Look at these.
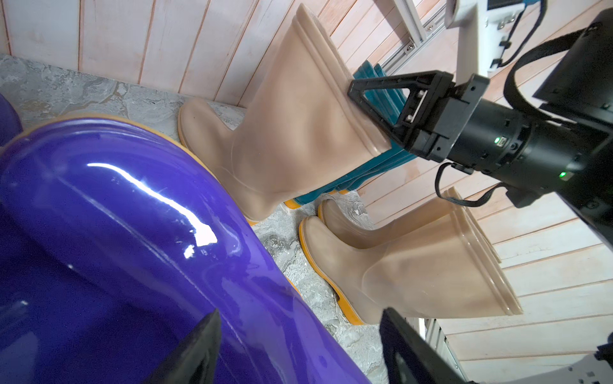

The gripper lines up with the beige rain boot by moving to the right.
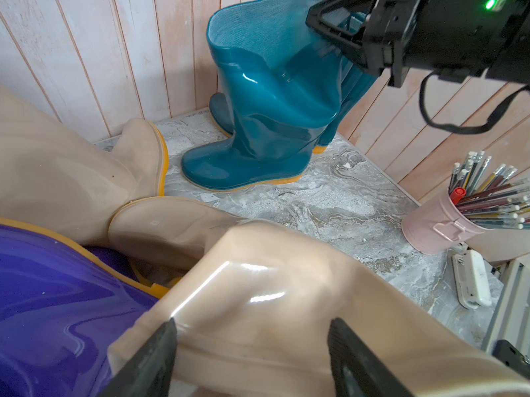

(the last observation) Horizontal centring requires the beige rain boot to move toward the right.
